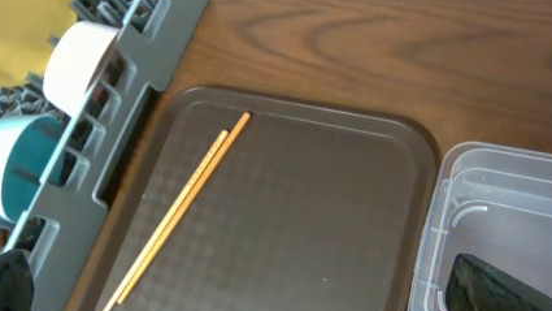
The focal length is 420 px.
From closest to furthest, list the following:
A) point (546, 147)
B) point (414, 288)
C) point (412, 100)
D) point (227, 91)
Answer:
point (414, 288)
point (546, 147)
point (412, 100)
point (227, 91)

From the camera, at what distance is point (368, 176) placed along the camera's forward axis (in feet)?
1.344

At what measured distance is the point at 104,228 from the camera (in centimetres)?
46.1

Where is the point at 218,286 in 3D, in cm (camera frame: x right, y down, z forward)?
(-5.6, 12.6, 40.7)

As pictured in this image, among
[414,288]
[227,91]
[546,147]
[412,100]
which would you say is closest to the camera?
[414,288]

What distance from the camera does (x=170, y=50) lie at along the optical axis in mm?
503

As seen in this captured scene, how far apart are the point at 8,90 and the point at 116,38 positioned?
0.862 feet

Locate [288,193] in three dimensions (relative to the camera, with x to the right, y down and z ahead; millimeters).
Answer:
(11, 37, 423)

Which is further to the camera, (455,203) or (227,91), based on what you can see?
(227,91)

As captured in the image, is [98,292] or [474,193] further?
[98,292]

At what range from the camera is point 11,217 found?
399 millimetres

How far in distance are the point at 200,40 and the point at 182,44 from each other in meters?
0.024

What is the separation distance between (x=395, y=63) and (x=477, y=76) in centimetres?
7.7

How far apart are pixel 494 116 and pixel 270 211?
8.82 inches

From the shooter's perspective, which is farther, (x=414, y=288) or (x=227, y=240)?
(x=227, y=240)

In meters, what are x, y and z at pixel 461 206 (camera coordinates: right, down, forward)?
(0.156, 0.042, 0.376)

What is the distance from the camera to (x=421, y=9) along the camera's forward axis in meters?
0.462

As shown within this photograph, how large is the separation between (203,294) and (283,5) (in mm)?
343

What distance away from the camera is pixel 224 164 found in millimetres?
452

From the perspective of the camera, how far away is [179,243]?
43.2 cm

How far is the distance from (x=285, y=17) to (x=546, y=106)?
0.281 metres

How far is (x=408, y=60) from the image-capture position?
44.4cm

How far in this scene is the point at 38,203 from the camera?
1.255 ft
